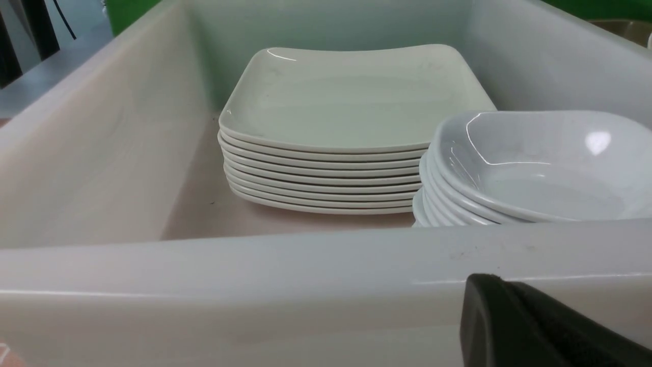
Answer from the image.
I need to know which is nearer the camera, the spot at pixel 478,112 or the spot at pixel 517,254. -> The spot at pixel 517,254
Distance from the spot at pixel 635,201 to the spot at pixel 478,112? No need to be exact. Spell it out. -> Nine centimetres
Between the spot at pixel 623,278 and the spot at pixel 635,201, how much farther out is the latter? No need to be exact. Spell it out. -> Ten centimetres
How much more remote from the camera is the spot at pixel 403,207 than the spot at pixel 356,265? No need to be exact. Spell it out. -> Twenty-four centimetres
